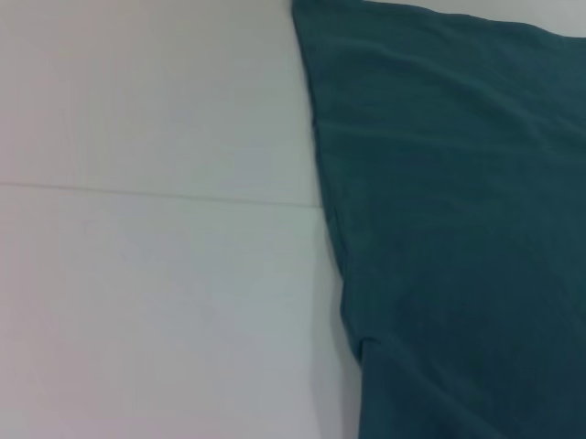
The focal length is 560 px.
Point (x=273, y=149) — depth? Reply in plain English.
From where the picture was taken, point (x=273, y=149) is about 13.4 inches away.
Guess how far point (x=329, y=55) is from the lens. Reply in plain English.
The picture puts point (x=329, y=55) at a depth of 17.3 inches.
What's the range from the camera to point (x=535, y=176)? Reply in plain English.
The z-distance from the camera to point (x=535, y=176) is 14.4 inches.
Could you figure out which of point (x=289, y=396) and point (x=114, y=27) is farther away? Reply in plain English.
Comparing point (x=289, y=396) with point (x=114, y=27), the object at greater depth is point (x=114, y=27).
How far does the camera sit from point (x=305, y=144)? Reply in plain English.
The picture puts point (x=305, y=144) at a depth of 13.8 inches.
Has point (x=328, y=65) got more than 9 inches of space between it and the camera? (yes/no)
Yes
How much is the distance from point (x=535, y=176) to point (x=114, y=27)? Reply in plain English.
The distance from point (x=535, y=176) to point (x=114, y=27) is 12.4 inches.
